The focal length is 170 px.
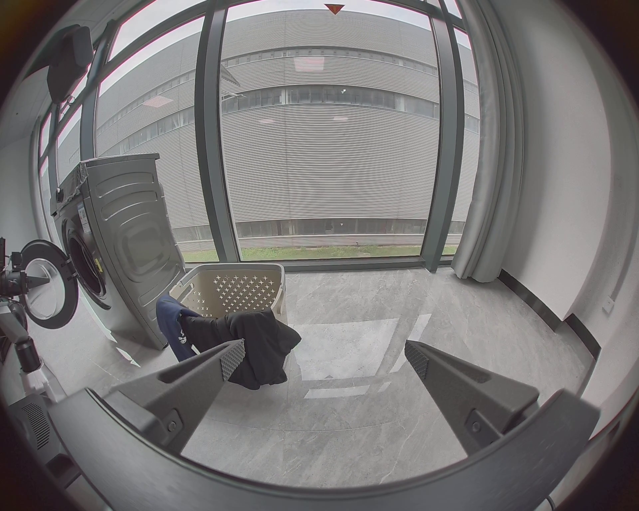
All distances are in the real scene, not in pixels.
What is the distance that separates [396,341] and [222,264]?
79.6 cm

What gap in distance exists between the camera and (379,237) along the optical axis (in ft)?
3.99

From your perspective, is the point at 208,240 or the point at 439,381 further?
the point at 208,240

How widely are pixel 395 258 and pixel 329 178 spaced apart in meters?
0.77

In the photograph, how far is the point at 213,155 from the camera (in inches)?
32.27

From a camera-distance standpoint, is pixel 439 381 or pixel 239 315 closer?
pixel 439 381

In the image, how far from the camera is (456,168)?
2.707ft

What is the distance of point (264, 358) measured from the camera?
1.329 ft

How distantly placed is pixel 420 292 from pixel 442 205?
0.60 meters

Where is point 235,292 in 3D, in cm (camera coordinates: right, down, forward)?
(-34.5, 15.4, 65.8)

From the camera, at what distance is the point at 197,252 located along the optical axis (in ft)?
3.89

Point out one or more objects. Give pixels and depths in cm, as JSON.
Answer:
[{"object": "basket", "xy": [229, 289], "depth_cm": 65.1}]

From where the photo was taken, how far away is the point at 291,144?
0.91 metres

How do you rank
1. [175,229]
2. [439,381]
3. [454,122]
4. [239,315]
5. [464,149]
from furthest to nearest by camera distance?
1. [175,229]
2. [464,149]
3. [454,122]
4. [239,315]
5. [439,381]

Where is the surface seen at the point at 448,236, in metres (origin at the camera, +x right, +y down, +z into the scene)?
(1.018, -0.150, 1.175)

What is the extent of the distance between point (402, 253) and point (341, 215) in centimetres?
58.5

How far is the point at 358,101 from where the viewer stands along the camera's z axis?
0.79 metres

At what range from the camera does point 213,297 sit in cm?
64.9
